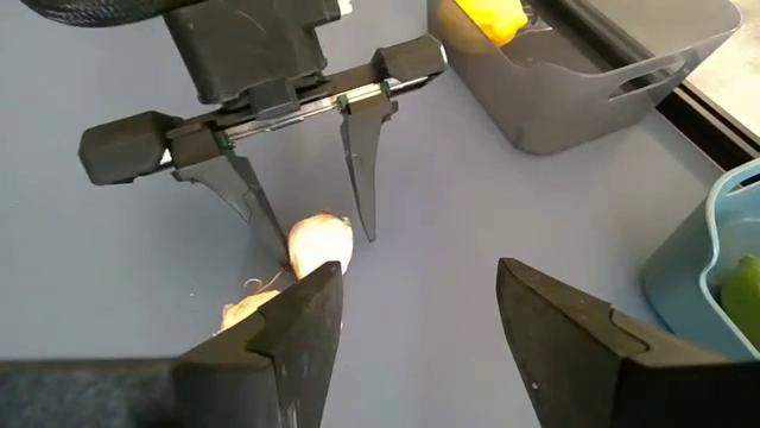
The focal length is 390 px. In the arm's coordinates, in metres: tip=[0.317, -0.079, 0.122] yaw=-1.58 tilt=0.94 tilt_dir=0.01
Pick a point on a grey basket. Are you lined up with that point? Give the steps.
Grey basket: pixel (594, 83)
Spot straight below the gripper: (404, 368)
Error right in the image: about 0.112 m
Error up in the image: about 0.139 m
Image right, in the arm's axes = (cos(yaw), sin(yaw)) = (cos(-1.58), sin(-1.58)) = (-0.009, -1.000)
Image up, in the arm's axes = (-sin(yaw), cos(yaw)) = (1.000, -0.009)
Move = error right * image right + error up * image up = 0.112 * (-0.009, -1.000) + 0.139 * (1.000, -0.009) = (0.138, -0.113) m
Target = tip + move = (0.317, -0.079) + (0.138, -0.113) = (0.455, -0.192) m
Length of the move = sqrt(0.138^2 + (-0.113)^2) = 0.178 m
Lined up (within 0.02 m)? 0.178 >= 0.02, so no
